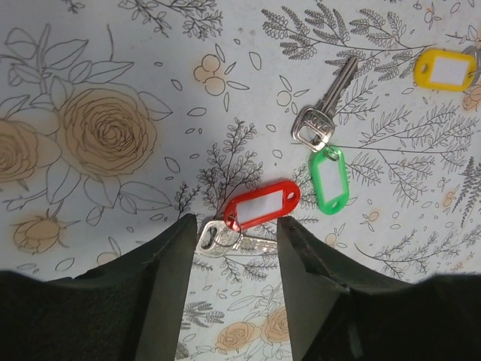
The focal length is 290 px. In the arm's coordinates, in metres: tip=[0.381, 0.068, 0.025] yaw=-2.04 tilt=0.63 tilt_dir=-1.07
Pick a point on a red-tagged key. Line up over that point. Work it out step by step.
Red-tagged key: at (267, 203)
Going straight down, the gripper lands at: (229, 213)
Offset right in the picture: about 0.025 m
Offset up in the picture: about 0.000 m
Picture right, in the arm's axes = (cos(yaw), sin(yaw)) = (cos(-2.04), sin(-2.04)) = (-0.452, -0.892)
Picture up, in the arm's axes = (-sin(yaw), cos(yaw)) = (0.892, -0.452)
Move = offset right * picture right + offset up * picture up = 0.025 * (-0.452, -0.892) + 0.000 * (0.892, -0.452) = (-0.011, -0.022) m
Target = tip + move = (0.381, 0.068) + (-0.011, -0.022) = (0.370, 0.046) m
Distance to move = sqrt((-0.011)^2 + (-0.022)^2) = 0.025 m
Lined up already (within 0.02 m)? 0.025 >= 0.02, so no
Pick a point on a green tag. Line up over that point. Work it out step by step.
Green tag: at (326, 163)
Going straight down, the gripper lands at: (229, 213)
Offset right in the picture: about 0.060 m
Offset up in the picture: about 0.021 m
Picture right, in the arm's axes = (cos(yaw), sin(yaw)) = (cos(-2.04), sin(-2.04)) = (-0.452, -0.892)
Picture up, in the arm's axes = (-sin(yaw), cos(yaw)) = (0.892, -0.452)
Move = offset right * picture right + offset up * picture up = 0.060 * (-0.452, -0.892) + 0.021 * (0.892, -0.452) = (-0.008, -0.063) m
Target = tip + move = (0.381, 0.068) + (-0.008, -0.063) = (0.373, 0.005) m
Distance to move = sqrt((-0.008)^2 + (-0.063)^2) = 0.064 m
Lined up already (within 0.02 m)? 0.064 >= 0.02, so no
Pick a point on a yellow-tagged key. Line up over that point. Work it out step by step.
Yellow-tagged key: at (440, 69)
Going straight down, the gripper lands at: (229, 213)
Offset right in the picture: about 0.135 m
Offset up in the picture: about 0.074 m
Picture right, in the arm's axes = (cos(yaw), sin(yaw)) = (cos(-2.04), sin(-2.04)) = (-0.452, -0.892)
Picture up, in the arm's axes = (-sin(yaw), cos(yaw)) = (0.892, -0.452)
Move = offset right * picture right + offset up * picture up = 0.135 * (-0.452, -0.892) + 0.074 * (0.892, -0.452) = (0.005, -0.154) m
Target = tip + move = (0.381, 0.068) + (0.005, -0.154) = (0.386, -0.086) m
Distance to move = sqrt(0.005^2 + (-0.154)^2) = 0.154 m
Lined up already (within 0.02 m)? 0.154 >= 0.02, so no
